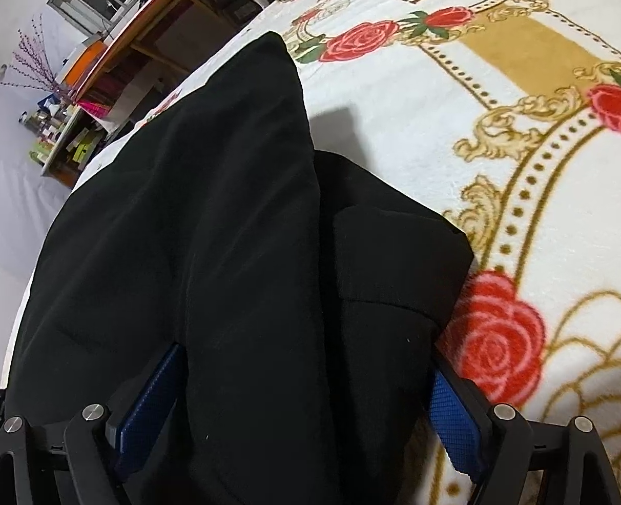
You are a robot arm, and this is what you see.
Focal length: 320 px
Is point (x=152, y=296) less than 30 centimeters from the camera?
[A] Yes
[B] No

A

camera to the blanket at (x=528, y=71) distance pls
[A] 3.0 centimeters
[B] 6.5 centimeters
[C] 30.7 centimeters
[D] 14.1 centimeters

D

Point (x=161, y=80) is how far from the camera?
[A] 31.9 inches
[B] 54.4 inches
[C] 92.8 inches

B

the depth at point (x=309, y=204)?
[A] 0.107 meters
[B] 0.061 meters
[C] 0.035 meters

A

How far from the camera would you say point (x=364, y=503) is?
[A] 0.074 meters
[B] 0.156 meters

A

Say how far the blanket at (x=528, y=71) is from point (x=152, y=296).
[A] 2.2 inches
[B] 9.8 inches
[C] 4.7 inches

B

